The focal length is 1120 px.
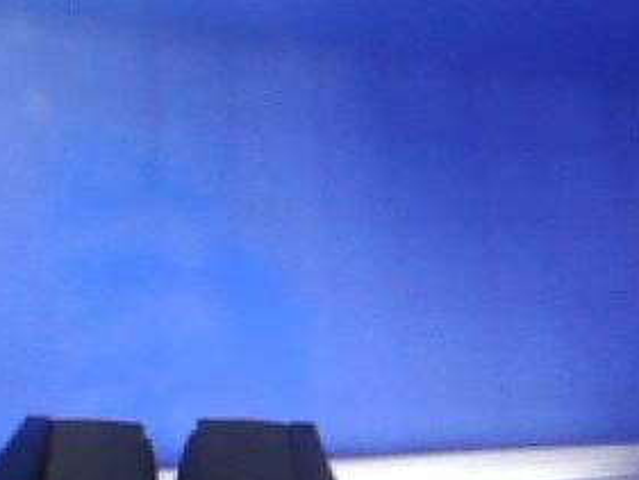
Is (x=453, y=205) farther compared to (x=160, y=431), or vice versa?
(x=453, y=205)

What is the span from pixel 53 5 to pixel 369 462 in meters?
0.171

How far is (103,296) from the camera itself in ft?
1.078

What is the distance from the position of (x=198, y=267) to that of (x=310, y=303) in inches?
1.57

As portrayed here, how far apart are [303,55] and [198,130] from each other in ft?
0.162

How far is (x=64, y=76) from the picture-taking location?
0.340 metres

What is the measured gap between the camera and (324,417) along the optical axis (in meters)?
0.352

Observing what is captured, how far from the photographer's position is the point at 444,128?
396mm

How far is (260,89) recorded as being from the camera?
1.194 ft

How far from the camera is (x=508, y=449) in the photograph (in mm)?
375

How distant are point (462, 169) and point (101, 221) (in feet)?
0.426

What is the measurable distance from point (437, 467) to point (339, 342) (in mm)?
49

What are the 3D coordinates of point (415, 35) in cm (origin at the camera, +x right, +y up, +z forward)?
(3.2, 7.0, 39.4)

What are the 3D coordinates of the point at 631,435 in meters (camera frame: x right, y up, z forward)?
(0.102, -0.066, 0.396)

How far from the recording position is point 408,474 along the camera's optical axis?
354 millimetres

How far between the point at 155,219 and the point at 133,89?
0.138 feet

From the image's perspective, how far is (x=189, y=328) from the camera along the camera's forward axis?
33.8 cm

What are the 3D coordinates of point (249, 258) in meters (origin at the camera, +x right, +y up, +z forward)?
(-0.022, -0.006, 0.355)

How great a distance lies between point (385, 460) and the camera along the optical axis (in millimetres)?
354

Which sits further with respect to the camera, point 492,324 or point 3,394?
point 492,324

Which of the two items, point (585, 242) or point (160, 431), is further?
point (585, 242)
